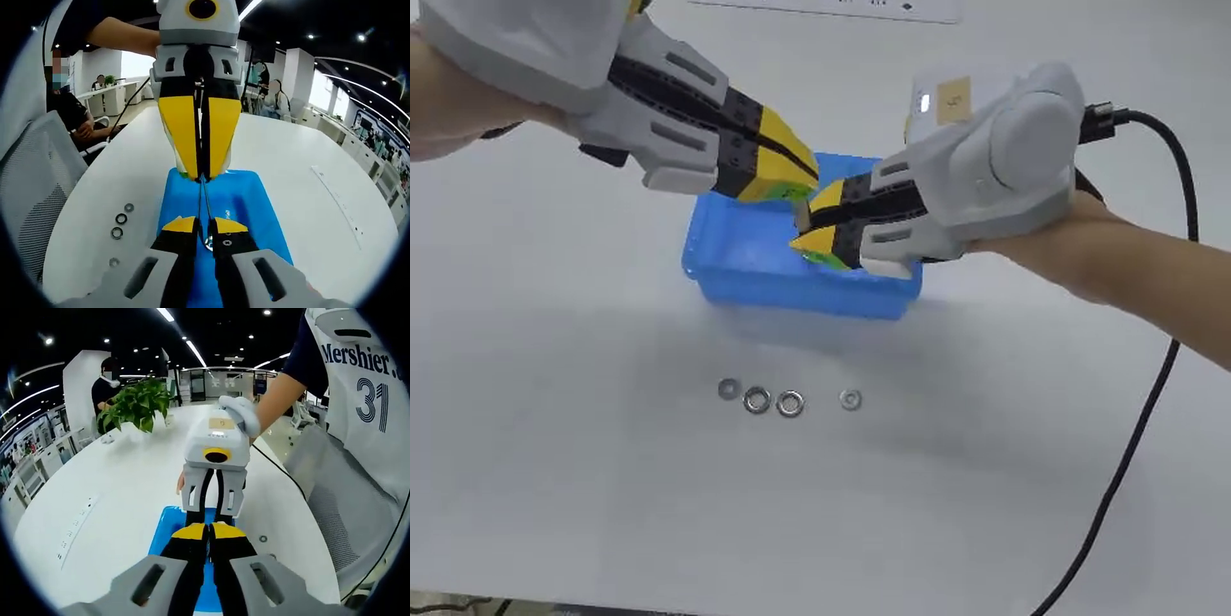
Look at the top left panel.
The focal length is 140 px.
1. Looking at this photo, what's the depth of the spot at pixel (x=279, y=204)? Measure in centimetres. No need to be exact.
About 20 cm.
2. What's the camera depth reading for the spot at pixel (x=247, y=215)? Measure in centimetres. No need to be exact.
About 17 cm.
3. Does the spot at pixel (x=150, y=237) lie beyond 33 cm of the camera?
No.
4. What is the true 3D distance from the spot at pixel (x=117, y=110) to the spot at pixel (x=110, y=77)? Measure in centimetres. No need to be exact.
About 101 cm.
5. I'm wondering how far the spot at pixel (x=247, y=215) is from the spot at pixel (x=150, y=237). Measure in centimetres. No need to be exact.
About 13 cm.
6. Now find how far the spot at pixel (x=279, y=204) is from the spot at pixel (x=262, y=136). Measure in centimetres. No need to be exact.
About 30 cm.
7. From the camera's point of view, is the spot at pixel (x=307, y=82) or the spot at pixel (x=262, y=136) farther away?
The spot at pixel (x=307, y=82).
